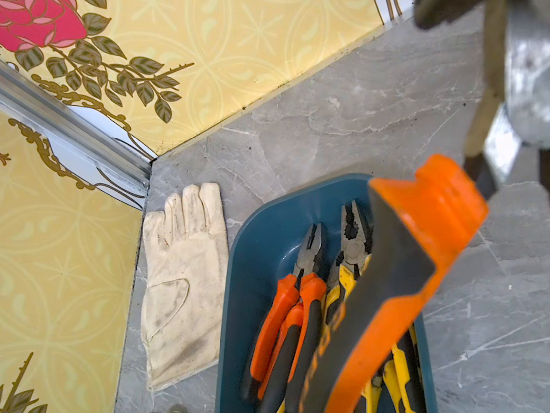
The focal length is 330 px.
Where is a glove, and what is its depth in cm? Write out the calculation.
Pixel: (184, 232)
Edges: (182, 379), (186, 187)
Apparent size = sqrt((186 - 182)^2 + (379 - 187)^2) = 192 px
Actual size ≈ 24.5 cm
Depth = focal length * actual size / apparent size = 330 * 24.5 / 192 = 42.1 cm
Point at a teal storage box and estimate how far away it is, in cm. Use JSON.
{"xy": [271, 234], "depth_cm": 33.5}
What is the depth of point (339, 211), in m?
0.313
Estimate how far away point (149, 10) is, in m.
0.412
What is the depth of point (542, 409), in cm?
21.9
